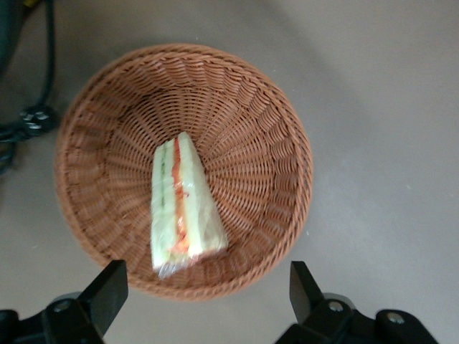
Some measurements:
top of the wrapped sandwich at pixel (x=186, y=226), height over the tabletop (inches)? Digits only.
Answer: 5.2
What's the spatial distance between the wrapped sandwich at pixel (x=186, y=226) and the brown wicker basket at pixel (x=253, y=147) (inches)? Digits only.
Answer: 5.4
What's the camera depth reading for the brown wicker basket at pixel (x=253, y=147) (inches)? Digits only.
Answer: 13.4
